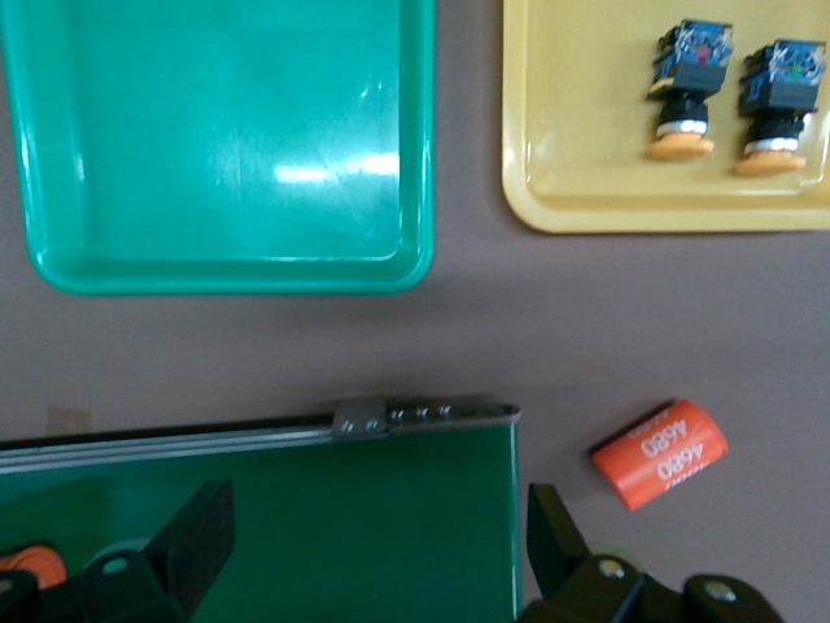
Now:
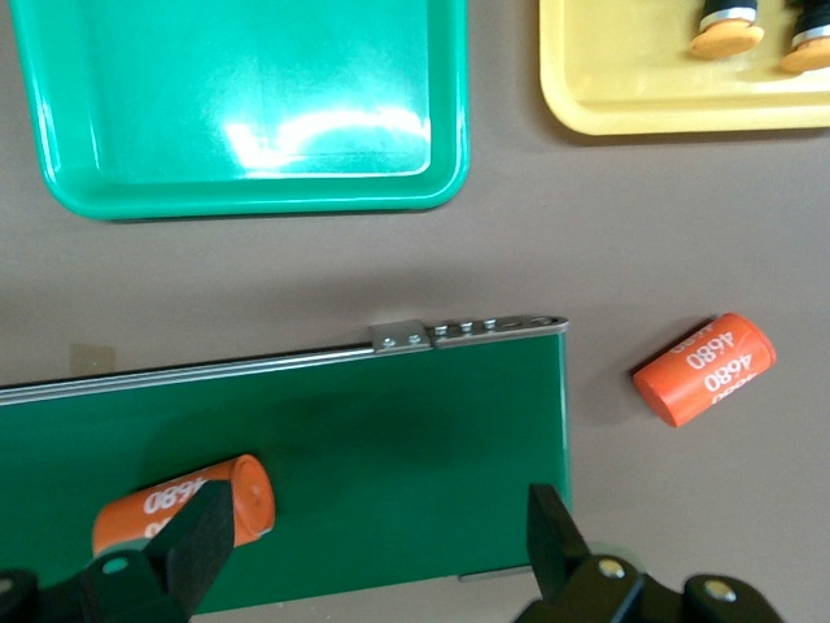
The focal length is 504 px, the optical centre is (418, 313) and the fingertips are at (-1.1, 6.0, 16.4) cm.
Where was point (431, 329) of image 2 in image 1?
[390, 411]
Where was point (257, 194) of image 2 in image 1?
[233, 275]
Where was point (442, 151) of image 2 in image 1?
[409, 241]
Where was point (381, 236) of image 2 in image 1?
[350, 315]
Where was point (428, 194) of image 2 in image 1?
[393, 280]
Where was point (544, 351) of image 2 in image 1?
[495, 442]
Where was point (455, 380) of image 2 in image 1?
[409, 467]
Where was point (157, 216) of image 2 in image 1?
[135, 294]
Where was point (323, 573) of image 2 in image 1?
out of view
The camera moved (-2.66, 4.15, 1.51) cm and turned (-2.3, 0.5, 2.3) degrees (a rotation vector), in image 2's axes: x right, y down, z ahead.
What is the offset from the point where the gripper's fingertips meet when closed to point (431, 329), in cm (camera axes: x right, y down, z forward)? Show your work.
Match in image 1: (390, 411)
Lens distortion: small
Without the rotation = (390, 411) rotated by (2.3, -0.5, -2.3) degrees = (389, 391)
Shift in y = 391 - 329 = 62 px
Pixels from centre = 391 - 313 = 78 px
Depth = (focal length * move down - pixels from centre * move ahead) / shift = (504 * 4.15 - 78 * 1.51) / 62 = (2091.6 - 117.78) / 62 = 1973.82 / 62 = 31.8 cm
Right of the camera = (x - centre x) * depth / focal length = (431 - 418) * 31.8 / 504 = 0.8 cm
Down from the camera = (y - centre y) * depth / focal length = (329 - 313) * 31.8 / 504 = 1.0 cm
From the fingertips = (right, down, depth) - fingertips = (0.8, 1.0, 31.8) - (-1.1, 6.0, 16.4) = (1.9, -5.0, 15.4) cm
Would the fingertips close on that exact spot? no
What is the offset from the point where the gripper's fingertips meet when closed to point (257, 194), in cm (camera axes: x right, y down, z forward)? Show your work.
Match in image 1: (233, 275)
Lens distortion: small
Without the rotation = (233, 275) rotated by (2.3, -0.5, -2.3) degrees = (226, 262)
Shift in y = 262 - 194 = 68 px
Pixels from centre = 262 - 313 = -51 px
Depth = (focal length * move down - pixels from centre * move ahead) / shift = (504 * 4.15 - (-51) * 1.51) / 68 = (2091.6 - (-77.01)) / 68 = 2168.61 / 68 = 31.9 cm
Right of the camera = (x - centre x) * depth / focal length = (257 - 418) * 31.9 / 504 = -10.2 cm
Down from the camera = (y - centre y) * depth / focal length = (194 - 313) * 31.9 / 504 = -7.5 cm
From the fingertips = (right, down, depth) - fingertips = (-10.2, -7.5, 31.9) - (-1.1, 6.0, 16.4) = (-9.1, -13.5, 15.5) cm
Would the fingertips close on that exact spot? no
